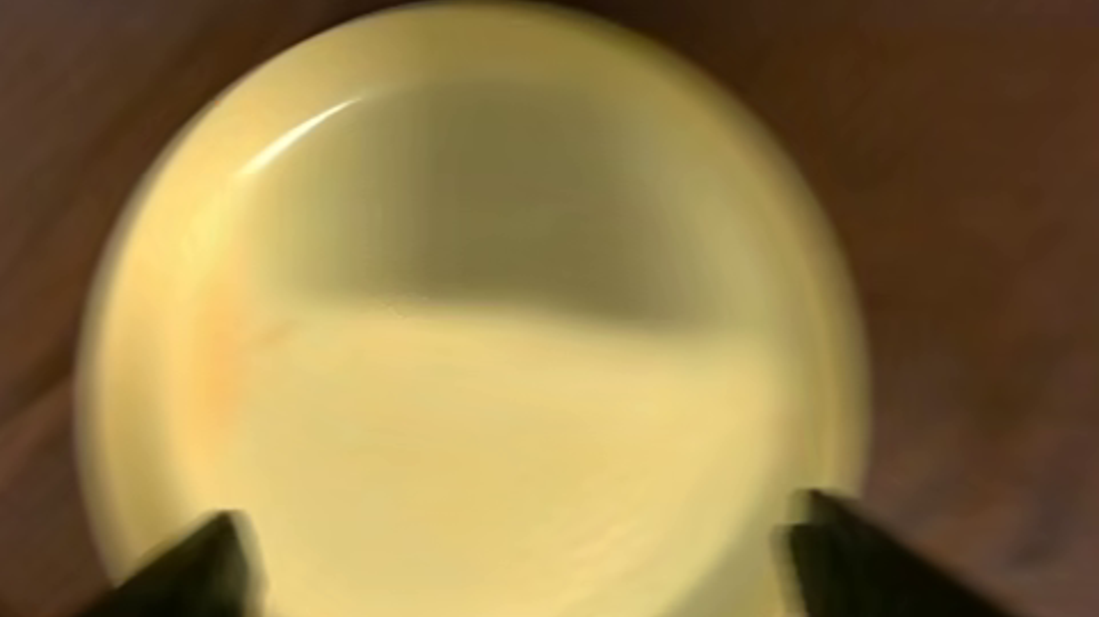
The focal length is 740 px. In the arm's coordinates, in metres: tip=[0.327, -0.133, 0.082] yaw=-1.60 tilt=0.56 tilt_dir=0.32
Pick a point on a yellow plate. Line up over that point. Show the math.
Yellow plate: at (469, 346)
Where the gripper would land: (577, 464)
Offset right in the image ≈ -0.028 m
Offset up in the image ≈ 0.029 m
Image right, in the arm's axes = (cos(yaw), sin(yaw)) = (cos(-1.60), sin(-1.60)) = (-0.029, -1.000)
Image up, in the arm's axes = (-sin(yaw), cos(yaw)) = (1.000, -0.029)
Move = offset right * image right + offset up * image up = -0.028 * (-0.029, -1.000) + 0.029 * (1.000, -0.029) = (0.030, 0.027) m
Goal = tip + move = (0.327, -0.133) + (0.030, 0.027) = (0.357, -0.106) m
Distance to move = sqrt(0.030^2 + 0.027^2) = 0.040 m
Lined up before the move (within 0.02 m)? 0.040 >= 0.02, so no
